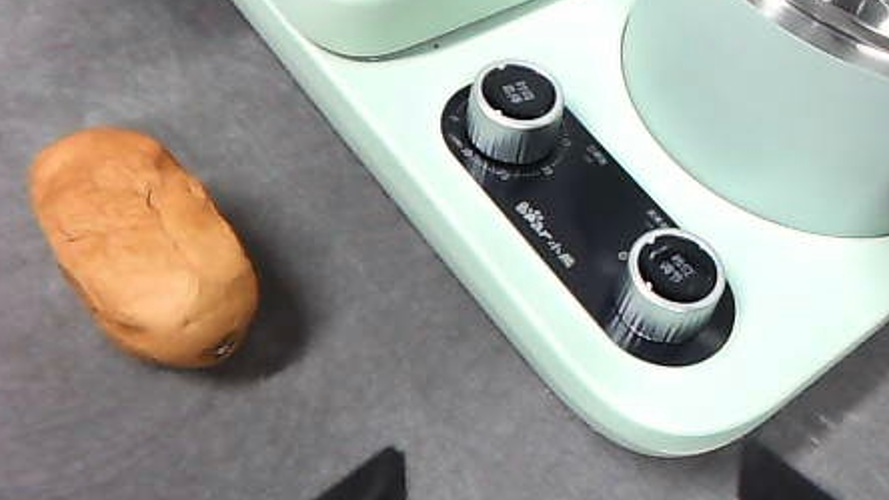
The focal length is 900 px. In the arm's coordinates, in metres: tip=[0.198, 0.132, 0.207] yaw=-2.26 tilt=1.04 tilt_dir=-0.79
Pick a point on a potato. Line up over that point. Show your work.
Potato: pixel (147, 251)
Going straight down, the gripper lands: below the picture
Error right in the picture ≈ -0.115 m
Error up in the picture ≈ 0.127 m
Picture right, in the arm's axes = (cos(yaw), sin(yaw)) = (cos(-2.26), sin(-2.26)) = (-0.636, -0.772)
Picture up, in the arm's axes = (-sin(yaw), cos(yaw)) = (0.772, -0.636)
Move = error right × picture right + error up × picture up = -0.115 × (-0.636, -0.772) + 0.127 × (0.772, -0.636) = (0.171, 0.008) m
New position = tip + move = (0.198, 0.132) + (0.171, 0.008) = (0.369, 0.140) m
Distance to move = √(0.171² + 0.008²) = 0.171 m
Already lined up (within 0.02 m)? 0.171 ≥ 0.02, so no
